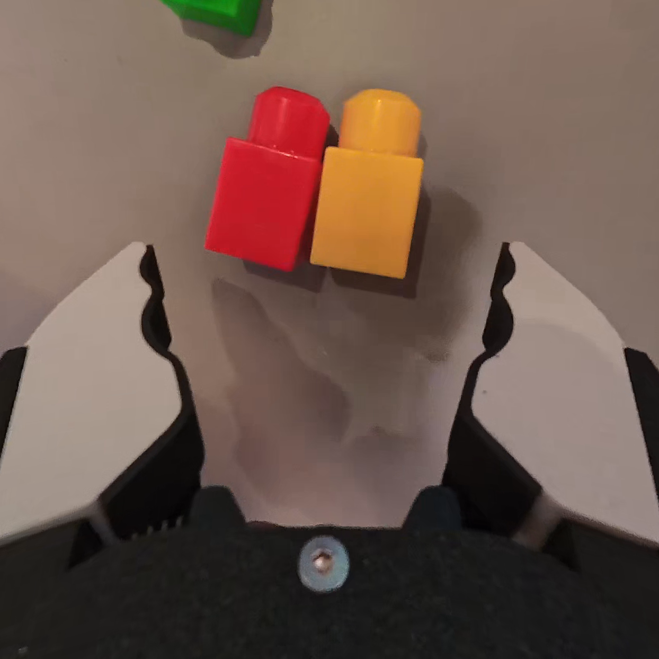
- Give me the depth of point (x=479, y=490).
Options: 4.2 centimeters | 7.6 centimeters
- 7.6 centimeters
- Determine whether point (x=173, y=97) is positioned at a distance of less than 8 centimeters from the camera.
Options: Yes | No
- No
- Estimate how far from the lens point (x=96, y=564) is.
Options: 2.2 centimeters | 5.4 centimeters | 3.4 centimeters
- 5.4 centimeters
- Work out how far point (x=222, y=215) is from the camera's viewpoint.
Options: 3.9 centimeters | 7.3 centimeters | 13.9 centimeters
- 13.9 centimeters
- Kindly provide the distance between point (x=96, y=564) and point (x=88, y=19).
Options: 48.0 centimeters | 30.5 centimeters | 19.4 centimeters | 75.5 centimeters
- 19.4 centimeters
